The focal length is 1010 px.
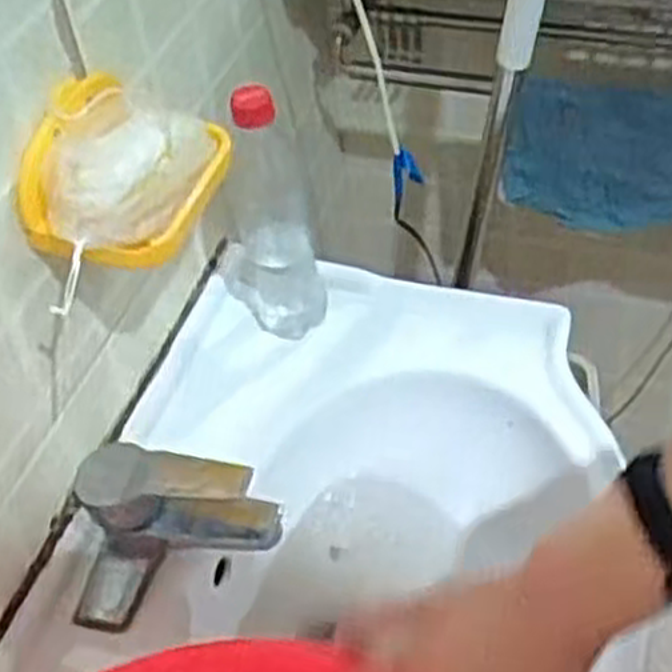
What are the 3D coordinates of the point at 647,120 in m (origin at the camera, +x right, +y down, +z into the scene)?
(0.282, -0.195, 0.891)

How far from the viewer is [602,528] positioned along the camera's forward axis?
475mm

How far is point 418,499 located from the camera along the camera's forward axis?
2.738ft

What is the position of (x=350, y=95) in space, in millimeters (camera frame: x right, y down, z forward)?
(15, -270, 1126)

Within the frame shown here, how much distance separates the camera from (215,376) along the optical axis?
85.6 centimetres

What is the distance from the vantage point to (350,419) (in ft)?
2.818

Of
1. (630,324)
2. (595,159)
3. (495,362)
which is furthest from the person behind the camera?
(630,324)

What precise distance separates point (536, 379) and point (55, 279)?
0.376m

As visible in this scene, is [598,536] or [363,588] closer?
[598,536]

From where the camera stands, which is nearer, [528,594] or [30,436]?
[528,594]

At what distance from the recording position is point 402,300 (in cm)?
87.1

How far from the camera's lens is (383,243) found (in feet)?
4.342

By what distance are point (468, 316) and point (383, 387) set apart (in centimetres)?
9.3

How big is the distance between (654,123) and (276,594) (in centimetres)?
52.3

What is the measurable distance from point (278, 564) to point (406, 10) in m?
0.524

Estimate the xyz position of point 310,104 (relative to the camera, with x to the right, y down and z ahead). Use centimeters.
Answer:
(-2.8, -24.8, 107.9)

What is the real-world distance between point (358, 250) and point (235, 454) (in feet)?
1.786

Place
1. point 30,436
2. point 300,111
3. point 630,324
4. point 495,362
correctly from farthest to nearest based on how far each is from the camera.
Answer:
point 630,324 > point 300,111 > point 495,362 > point 30,436

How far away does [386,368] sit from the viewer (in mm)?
857

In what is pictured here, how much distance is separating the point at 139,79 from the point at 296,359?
27.4 centimetres

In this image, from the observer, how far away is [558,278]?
4.018ft

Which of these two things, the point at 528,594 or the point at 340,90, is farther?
the point at 340,90

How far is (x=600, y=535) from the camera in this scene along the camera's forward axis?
0.475m
